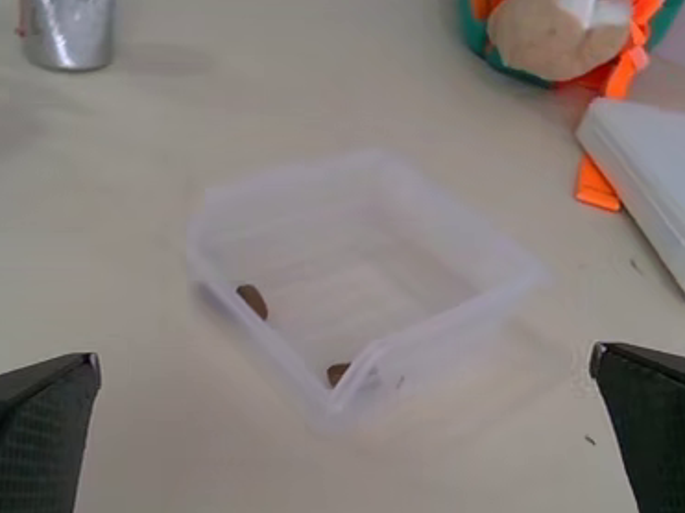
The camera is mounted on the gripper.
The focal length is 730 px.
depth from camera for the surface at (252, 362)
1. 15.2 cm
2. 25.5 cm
2

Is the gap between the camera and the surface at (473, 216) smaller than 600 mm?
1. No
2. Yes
2

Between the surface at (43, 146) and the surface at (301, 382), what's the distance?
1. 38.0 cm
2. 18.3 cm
2

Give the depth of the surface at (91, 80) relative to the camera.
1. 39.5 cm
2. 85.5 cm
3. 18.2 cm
1

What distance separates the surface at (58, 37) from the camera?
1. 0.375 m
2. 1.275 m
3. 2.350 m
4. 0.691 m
1

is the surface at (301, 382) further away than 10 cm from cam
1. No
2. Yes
2

